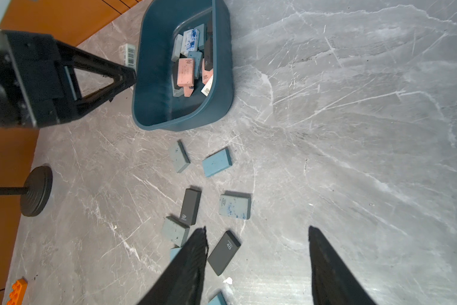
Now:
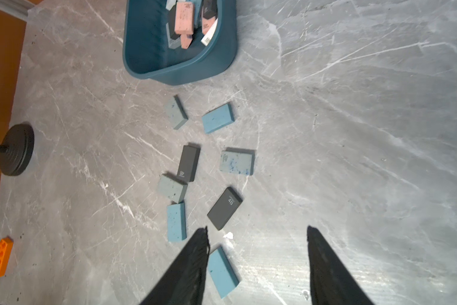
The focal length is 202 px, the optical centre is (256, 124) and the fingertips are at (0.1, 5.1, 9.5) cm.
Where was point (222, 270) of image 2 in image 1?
out of view
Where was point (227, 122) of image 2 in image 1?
[226, 166]
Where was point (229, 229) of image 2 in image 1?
[228, 274]
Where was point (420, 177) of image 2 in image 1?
[408, 223]
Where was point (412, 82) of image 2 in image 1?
[393, 129]
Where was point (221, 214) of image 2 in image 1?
[220, 259]
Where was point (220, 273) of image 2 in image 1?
out of view
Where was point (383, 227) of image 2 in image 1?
[376, 274]
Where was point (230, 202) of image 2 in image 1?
[229, 246]
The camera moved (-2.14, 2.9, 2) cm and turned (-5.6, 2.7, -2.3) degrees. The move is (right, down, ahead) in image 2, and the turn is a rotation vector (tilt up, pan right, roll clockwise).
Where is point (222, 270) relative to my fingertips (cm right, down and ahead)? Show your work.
Same point in image 1: out of view, so can't triangulate
Depth ≈ 24.1 cm
Right of the camera ≈ -4.1 cm
Down from the camera ≈ 16.2 cm
Offset = (right, down, depth) - fingertips = (-4.1, 16.2, 24.1) - (0.1, 5.1, 9.5) = (-4.2, 11.1, 14.6) cm
Would the fingertips close on that exact spot? no
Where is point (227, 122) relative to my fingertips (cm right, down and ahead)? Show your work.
Same point in image 1: (226, 166)
Lens distortion: small, but non-square pixels can throw off triangulation
Depth ≈ 27.2 cm
Right of the camera = (x - centre x) × depth / focal length = (227 - 256) × 27.2 / 202 = -3.9 cm
Down from the camera = (y - centre y) × depth / focal length = (122 - 124) × 27.2 / 202 = -0.3 cm
Offset = (right, down, depth) - fingertips = (-3.9, -0.3, 27.2) - (0.1, 5.1, 9.5) = (-4.0, -5.4, 17.7) cm
Would the fingertips close on that exact spot? no
